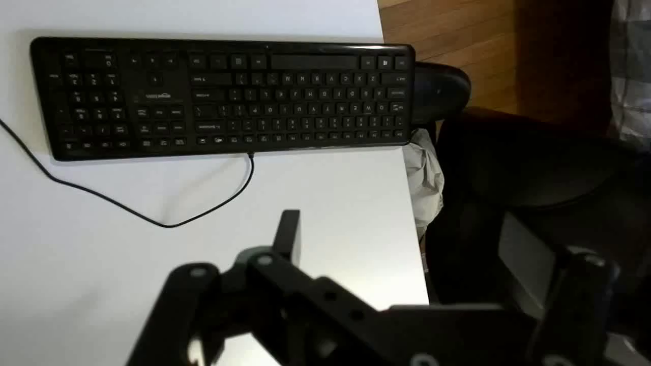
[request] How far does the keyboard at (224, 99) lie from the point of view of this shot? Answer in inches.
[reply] 18.2
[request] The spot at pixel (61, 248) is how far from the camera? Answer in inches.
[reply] 19.6
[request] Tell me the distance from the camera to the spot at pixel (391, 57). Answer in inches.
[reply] 19.5
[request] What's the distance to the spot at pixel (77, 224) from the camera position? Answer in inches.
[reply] 19.4
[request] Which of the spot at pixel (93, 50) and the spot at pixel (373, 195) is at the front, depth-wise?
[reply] spot at pixel (93, 50)
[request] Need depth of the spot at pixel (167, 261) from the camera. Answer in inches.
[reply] 21.3
